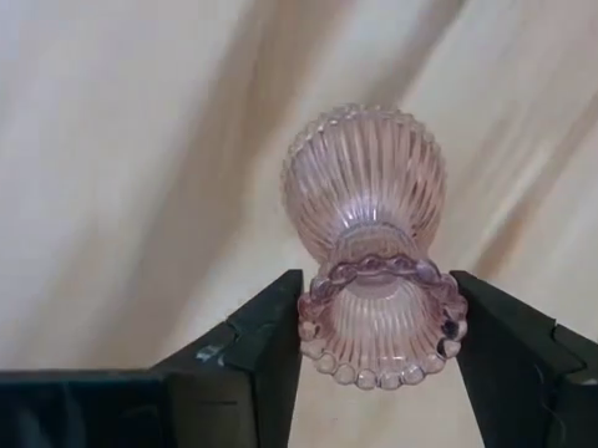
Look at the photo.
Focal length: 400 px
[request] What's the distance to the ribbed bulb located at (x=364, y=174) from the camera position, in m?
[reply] 0.112 metres.
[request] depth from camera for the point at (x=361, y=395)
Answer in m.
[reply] 0.235 metres.
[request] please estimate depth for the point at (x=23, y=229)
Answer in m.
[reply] 0.210 metres.
